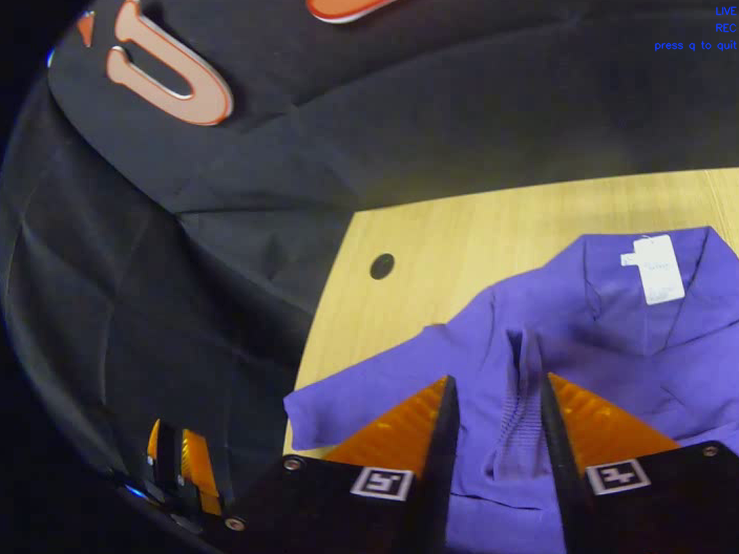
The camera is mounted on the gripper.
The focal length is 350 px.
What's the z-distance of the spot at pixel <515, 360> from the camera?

Around 345 mm

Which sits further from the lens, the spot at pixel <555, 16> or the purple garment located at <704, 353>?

The purple garment located at <704, 353>

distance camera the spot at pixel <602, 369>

Around 278 mm

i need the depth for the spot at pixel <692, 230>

Around 261 mm

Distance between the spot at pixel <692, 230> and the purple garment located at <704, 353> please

Around 177 mm

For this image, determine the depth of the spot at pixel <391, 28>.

Around 211 mm

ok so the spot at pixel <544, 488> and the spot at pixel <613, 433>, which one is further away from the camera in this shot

The spot at pixel <544, 488>

